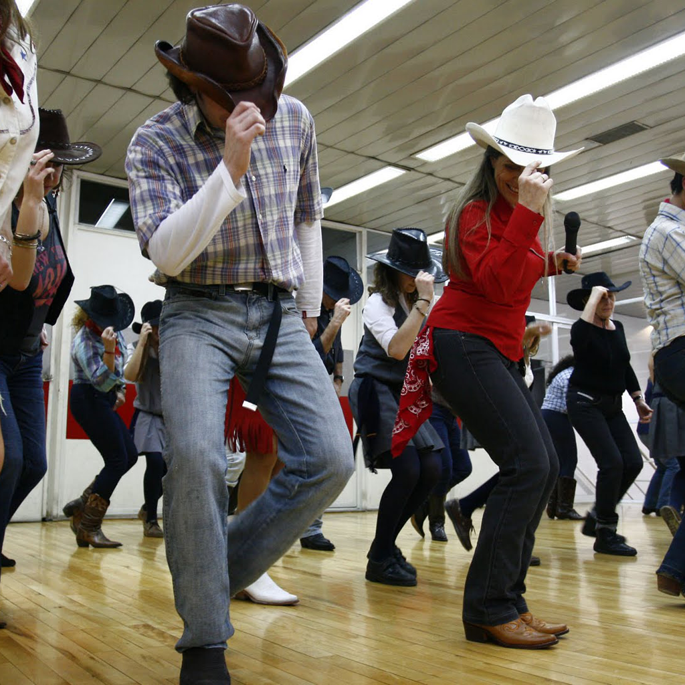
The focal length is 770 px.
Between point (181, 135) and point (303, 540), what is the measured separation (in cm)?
353

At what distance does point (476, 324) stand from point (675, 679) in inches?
41.2

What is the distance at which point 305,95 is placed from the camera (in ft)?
21.1

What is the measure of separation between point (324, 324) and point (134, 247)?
446 cm

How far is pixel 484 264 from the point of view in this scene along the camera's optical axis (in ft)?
7.12

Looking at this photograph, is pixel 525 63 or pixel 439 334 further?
pixel 525 63

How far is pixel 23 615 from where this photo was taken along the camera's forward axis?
2.60 meters

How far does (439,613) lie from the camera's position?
2.68 meters

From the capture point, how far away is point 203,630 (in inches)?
61.2

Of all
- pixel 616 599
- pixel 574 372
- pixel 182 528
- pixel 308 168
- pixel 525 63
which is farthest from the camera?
pixel 525 63

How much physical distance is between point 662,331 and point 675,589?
36.2 inches

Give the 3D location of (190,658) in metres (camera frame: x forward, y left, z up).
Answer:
(1.56, 0.31, -0.64)

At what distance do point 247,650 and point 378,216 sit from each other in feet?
26.0

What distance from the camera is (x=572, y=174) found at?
8227 mm

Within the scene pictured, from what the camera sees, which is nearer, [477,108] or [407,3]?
[407,3]

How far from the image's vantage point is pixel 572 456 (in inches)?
255

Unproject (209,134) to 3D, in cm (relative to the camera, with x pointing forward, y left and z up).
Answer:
(184, 32, 50)

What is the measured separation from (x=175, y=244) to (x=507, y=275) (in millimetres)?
971

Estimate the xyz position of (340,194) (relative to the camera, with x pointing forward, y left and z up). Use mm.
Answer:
(8828, 27, 1690)

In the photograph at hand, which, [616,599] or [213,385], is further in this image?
[616,599]

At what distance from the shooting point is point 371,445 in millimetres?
3525

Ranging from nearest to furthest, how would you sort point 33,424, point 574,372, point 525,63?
point 33,424
point 574,372
point 525,63

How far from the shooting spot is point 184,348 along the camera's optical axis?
1.71m
